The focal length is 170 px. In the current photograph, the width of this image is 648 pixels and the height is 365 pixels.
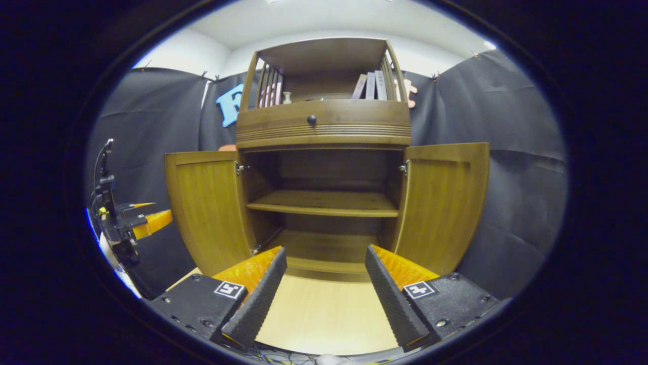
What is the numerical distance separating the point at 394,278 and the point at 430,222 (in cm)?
26.6

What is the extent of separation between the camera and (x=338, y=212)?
0.489 metres

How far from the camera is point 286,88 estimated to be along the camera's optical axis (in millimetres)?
751

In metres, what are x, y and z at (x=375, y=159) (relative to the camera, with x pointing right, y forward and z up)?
(0.269, 0.813, 0.161)

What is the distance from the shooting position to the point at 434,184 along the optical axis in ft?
0.902

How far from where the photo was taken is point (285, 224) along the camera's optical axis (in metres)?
0.919

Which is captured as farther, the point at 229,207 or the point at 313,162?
the point at 313,162

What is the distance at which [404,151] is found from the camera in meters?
0.418

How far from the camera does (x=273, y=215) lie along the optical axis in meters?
0.806

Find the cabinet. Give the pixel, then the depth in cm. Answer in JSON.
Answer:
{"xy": [324, 126], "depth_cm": 42.9}

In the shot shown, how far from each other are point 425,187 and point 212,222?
60.6 cm

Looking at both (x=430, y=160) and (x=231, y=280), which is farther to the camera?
(x=430, y=160)

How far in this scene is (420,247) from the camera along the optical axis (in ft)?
1.035

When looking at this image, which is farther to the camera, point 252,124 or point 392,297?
point 252,124

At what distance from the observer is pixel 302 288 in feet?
1.739

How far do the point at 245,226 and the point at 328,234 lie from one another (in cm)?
48.6

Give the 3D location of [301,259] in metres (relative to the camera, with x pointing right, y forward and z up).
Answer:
(-0.102, 0.632, -0.362)

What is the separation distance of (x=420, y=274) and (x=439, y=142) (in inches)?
47.31

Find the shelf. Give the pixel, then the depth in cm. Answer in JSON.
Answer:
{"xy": [324, 203], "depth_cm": 57.8}
